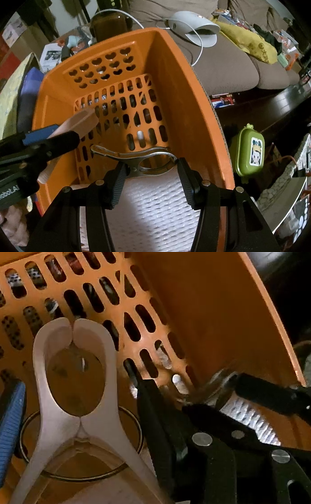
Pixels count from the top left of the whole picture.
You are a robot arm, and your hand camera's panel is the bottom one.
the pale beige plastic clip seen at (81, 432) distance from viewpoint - 10.1 cm
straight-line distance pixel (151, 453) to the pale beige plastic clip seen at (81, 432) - 2.7 cm
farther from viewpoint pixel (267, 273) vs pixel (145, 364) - Pixel (267, 273)
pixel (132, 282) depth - 21.9 cm
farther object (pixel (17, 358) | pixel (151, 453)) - Pixel (17, 358)
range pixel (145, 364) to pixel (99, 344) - 8.8 cm
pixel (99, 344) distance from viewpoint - 13.9 cm
